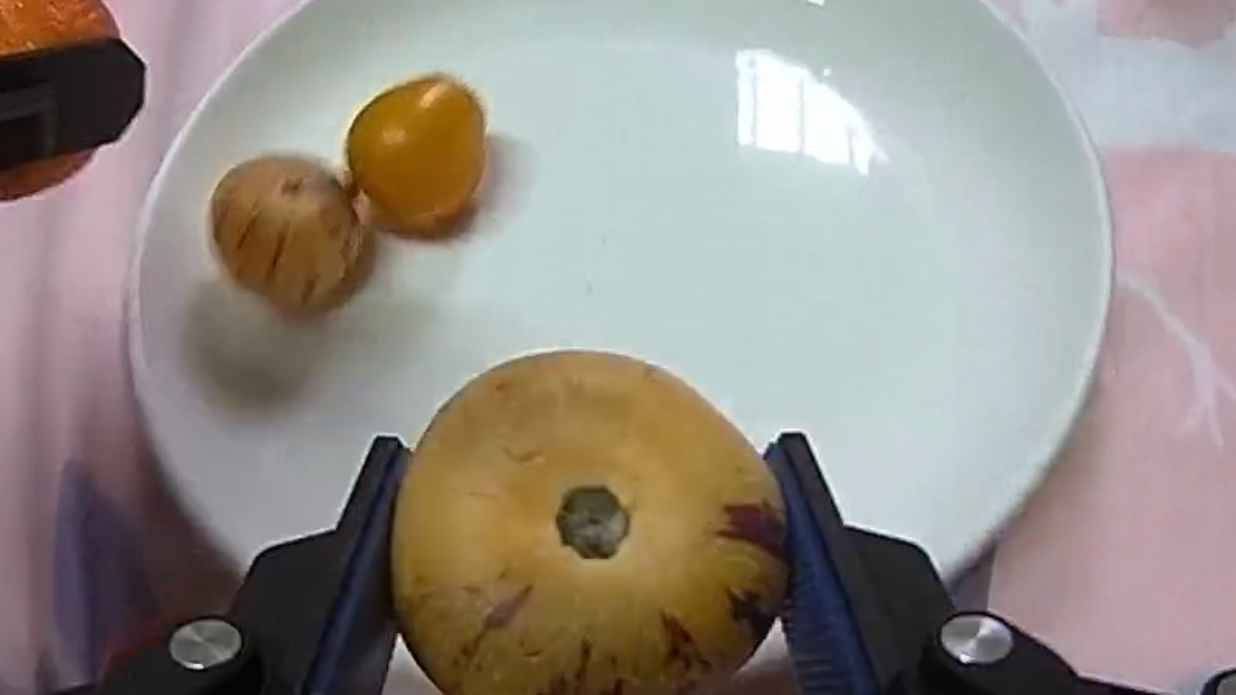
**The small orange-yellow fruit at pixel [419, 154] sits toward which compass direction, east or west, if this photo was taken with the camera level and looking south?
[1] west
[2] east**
2

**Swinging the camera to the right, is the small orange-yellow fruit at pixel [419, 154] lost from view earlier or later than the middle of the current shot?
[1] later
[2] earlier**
2

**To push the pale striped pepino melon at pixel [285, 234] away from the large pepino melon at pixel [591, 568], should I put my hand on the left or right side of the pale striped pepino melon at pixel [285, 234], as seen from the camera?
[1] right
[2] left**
1

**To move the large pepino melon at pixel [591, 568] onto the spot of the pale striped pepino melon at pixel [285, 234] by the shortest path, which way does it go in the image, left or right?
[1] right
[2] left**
2

